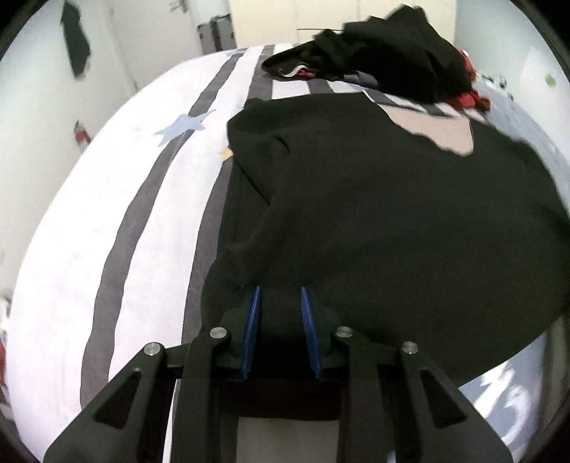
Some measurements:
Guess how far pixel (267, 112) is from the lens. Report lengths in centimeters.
20.3 cm
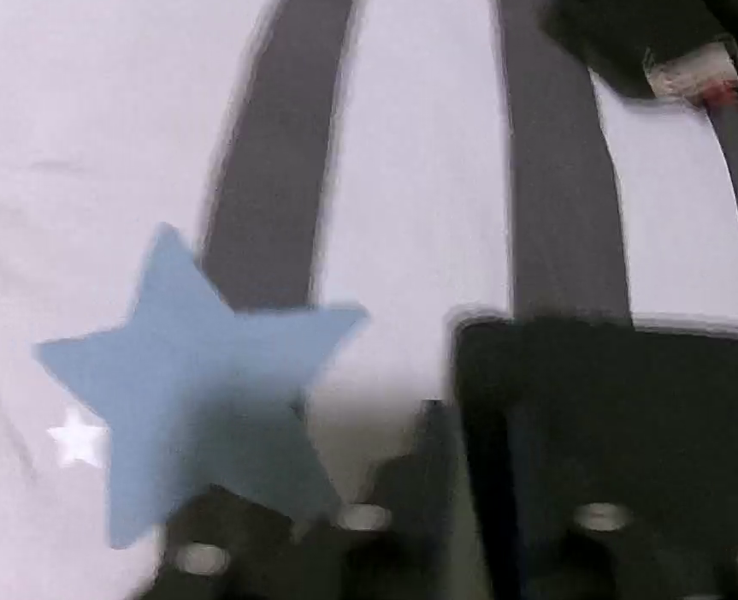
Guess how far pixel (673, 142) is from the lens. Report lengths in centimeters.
17.4 cm
